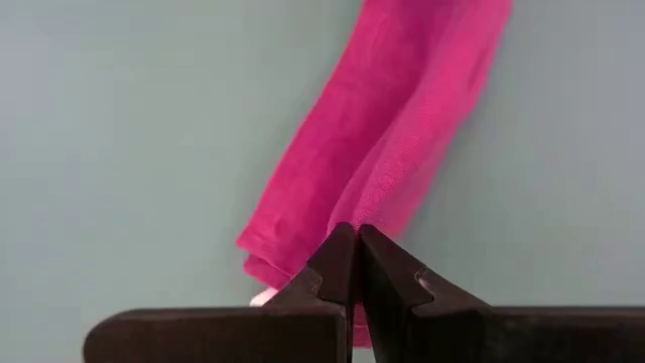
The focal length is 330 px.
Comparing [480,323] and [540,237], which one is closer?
[480,323]

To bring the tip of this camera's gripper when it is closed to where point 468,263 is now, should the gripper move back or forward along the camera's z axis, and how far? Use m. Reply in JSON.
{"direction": "forward", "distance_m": 0.039}

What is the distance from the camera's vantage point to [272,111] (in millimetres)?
180

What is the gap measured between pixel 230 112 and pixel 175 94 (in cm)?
3.8

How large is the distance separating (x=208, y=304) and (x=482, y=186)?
144 mm

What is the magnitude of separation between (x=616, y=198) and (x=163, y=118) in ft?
0.769

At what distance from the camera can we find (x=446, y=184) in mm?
159

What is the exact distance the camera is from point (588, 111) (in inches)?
6.24

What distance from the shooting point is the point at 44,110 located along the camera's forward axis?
19.8cm

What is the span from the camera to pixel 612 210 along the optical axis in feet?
0.480

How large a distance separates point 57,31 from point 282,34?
15.2cm

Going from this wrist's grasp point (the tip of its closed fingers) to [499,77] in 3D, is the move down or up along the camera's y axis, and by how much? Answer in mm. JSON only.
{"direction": "up", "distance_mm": 75}

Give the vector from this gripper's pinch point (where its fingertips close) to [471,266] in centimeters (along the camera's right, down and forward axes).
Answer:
(5.6, 1.8, 3.8)

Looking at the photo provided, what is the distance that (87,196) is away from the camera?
0.594 feet

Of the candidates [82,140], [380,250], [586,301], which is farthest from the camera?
[82,140]

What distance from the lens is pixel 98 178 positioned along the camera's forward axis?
183 mm

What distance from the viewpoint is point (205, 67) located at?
7.55 inches

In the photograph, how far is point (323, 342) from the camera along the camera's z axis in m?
0.036

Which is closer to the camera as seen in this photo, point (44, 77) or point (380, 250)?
point (380, 250)

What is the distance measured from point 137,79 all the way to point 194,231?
103 millimetres

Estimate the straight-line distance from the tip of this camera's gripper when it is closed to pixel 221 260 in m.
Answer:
0.084

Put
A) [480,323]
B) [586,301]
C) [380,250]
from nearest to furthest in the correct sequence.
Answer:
[480,323]
[380,250]
[586,301]

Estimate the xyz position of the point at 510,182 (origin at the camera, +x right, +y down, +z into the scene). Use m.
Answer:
(0.089, -0.001, 0.155)

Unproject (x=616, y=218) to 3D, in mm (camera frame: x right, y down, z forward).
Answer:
(131, 15, 145)

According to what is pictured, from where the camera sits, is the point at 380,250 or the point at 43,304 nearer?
the point at 380,250

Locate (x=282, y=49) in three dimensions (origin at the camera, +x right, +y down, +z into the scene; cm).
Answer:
(-2.5, -7.8, 18.8)

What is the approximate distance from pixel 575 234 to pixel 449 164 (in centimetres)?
6.3
